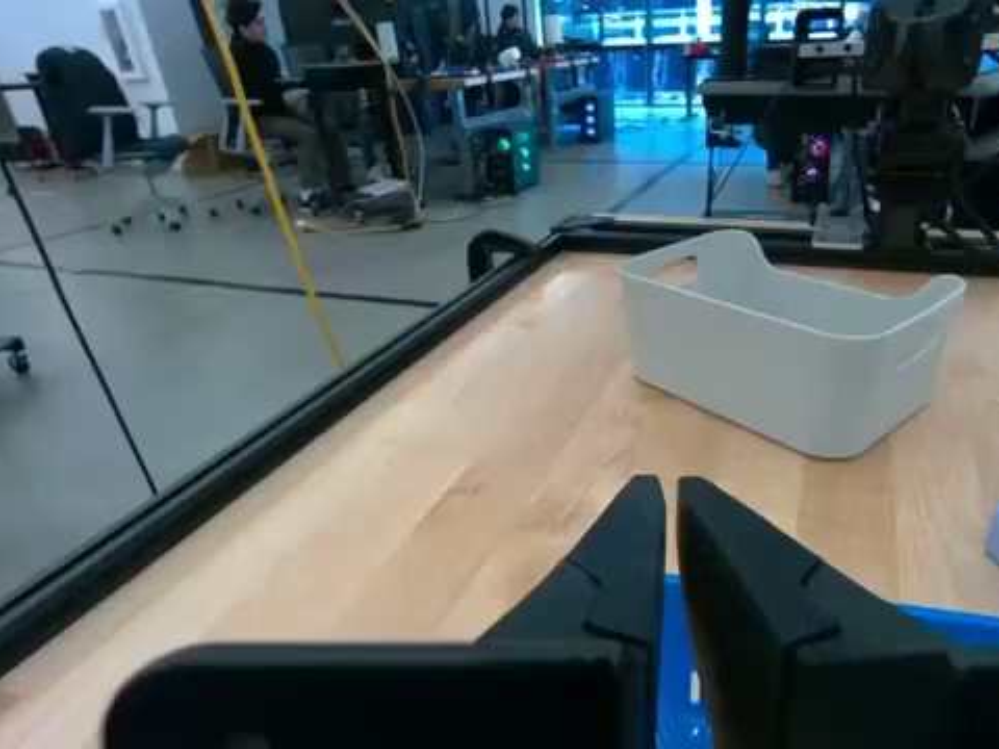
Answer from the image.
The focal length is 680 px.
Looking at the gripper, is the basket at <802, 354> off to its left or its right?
right
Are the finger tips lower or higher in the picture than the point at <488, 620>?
higher
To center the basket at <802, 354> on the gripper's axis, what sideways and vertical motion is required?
10.1cm to the right, then 6.0cm down
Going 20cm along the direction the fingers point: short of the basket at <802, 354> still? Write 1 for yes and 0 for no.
1
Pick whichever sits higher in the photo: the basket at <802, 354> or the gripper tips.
the basket at <802, 354>
